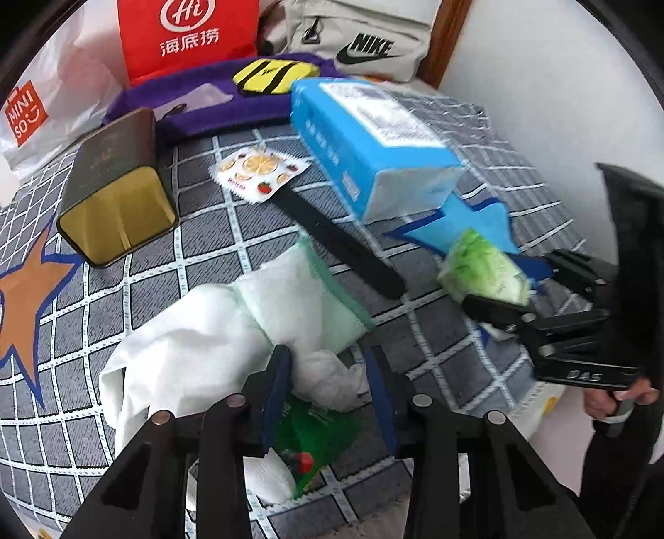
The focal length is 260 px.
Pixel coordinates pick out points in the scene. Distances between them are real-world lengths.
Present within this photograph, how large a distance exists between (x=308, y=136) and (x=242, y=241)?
122 mm

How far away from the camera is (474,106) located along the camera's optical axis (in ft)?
1.309

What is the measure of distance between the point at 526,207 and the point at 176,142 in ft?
1.375

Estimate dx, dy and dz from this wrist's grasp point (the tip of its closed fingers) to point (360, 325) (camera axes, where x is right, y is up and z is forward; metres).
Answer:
(0.018, 0.014, 0.007)

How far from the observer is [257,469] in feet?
0.277

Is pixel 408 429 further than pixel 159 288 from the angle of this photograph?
No

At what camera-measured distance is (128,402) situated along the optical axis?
3.39 inches

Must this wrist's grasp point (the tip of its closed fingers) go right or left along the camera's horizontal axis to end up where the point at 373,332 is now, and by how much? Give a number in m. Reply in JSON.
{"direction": "right", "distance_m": 0.027}

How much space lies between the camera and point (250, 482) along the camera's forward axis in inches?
3.24

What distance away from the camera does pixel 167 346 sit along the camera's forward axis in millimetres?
100

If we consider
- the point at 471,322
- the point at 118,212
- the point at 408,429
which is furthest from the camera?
the point at 471,322

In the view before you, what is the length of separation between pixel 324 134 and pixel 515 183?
0.946 feet

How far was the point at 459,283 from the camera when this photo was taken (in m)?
0.152

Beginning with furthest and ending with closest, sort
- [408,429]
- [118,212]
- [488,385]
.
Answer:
[488,385]
[118,212]
[408,429]

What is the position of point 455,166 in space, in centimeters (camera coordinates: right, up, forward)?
(9.4, 8.9, 15.5)

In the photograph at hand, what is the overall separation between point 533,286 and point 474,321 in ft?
0.311

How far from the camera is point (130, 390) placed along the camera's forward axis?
9.0cm

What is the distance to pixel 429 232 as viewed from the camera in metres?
0.188

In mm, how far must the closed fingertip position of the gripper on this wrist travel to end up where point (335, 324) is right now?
17

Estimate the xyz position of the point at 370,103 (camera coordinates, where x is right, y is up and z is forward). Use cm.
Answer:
(3.6, 15.5, 17.1)

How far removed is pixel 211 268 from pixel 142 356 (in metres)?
0.071

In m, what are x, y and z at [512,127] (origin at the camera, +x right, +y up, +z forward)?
(0.439, 0.382, 0.393)

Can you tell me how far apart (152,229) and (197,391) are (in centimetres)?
12.3

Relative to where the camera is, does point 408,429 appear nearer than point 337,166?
Yes

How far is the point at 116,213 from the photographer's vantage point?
0.114m

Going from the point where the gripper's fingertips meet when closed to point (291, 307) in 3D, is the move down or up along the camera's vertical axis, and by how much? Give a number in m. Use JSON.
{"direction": "up", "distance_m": 0.025}

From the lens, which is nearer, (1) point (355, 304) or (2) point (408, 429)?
(2) point (408, 429)
